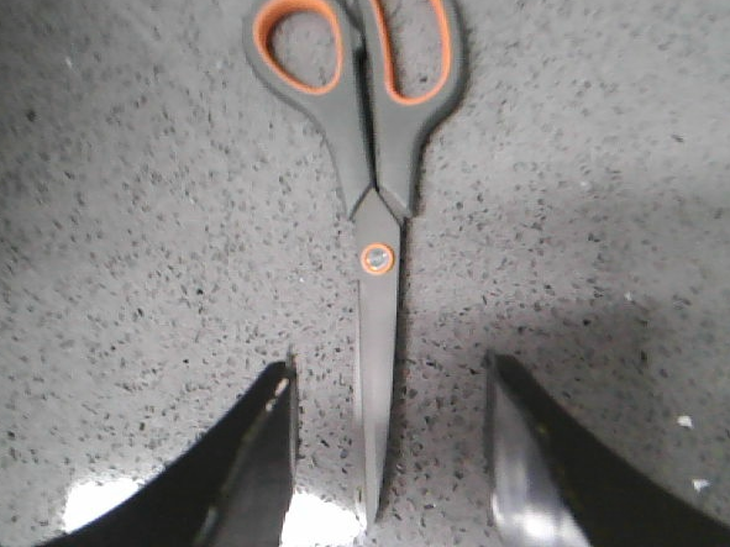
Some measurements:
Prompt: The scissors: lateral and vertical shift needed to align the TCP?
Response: 0.2 inches to the left and 0.7 inches up

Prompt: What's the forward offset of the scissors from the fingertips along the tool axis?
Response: 4.1 inches

